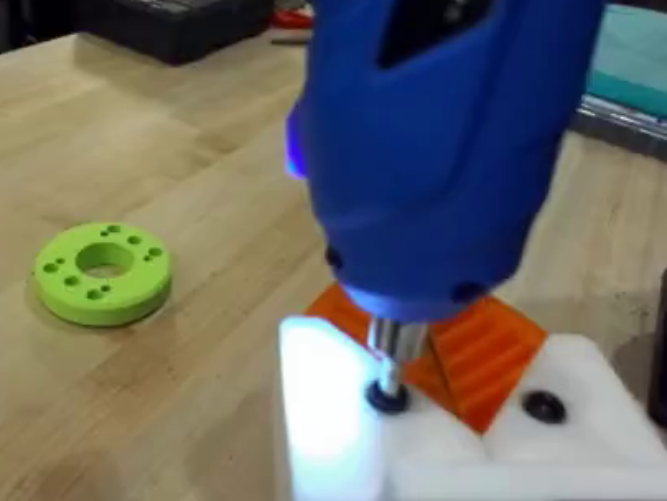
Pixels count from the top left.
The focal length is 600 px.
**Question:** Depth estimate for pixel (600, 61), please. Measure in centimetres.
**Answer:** About 75.9 centimetres

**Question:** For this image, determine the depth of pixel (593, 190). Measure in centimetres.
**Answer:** About 65.9 centimetres

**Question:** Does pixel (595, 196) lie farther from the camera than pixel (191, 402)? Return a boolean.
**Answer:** True

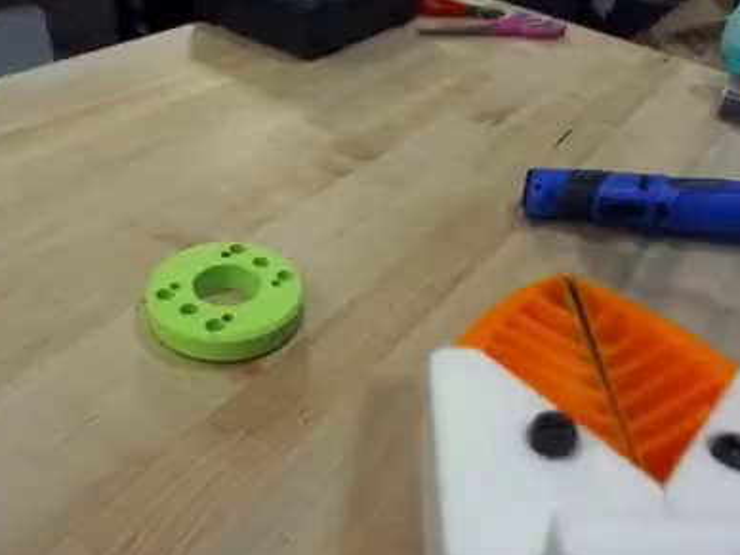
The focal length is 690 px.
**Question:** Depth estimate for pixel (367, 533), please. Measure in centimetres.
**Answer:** About 31.2 centimetres

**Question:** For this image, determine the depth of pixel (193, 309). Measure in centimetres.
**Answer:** About 39.0 centimetres

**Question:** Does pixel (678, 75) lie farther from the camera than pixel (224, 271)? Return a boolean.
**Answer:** True

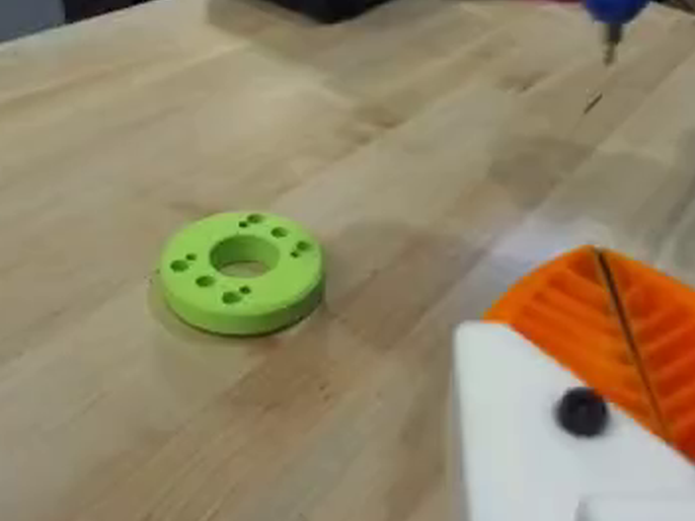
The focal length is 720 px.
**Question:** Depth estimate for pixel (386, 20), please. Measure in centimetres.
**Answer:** About 74.9 centimetres

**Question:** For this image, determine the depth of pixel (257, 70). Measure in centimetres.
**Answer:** About 63.5 centimetres

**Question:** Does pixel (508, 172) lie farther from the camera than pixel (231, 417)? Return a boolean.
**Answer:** True

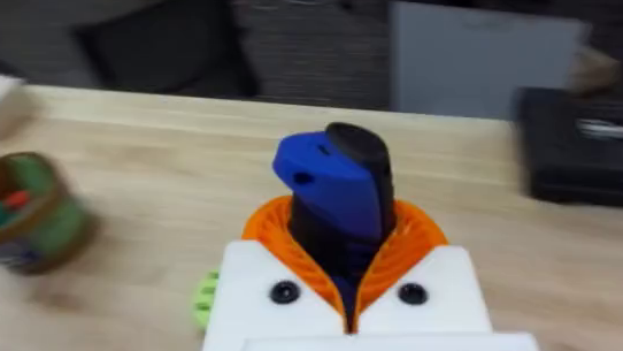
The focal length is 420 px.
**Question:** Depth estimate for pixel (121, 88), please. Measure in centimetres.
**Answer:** About 119.2 centimetres

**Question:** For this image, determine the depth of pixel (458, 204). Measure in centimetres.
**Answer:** About 55.1 centimetres

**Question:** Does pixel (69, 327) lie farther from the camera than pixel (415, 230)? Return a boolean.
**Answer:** True

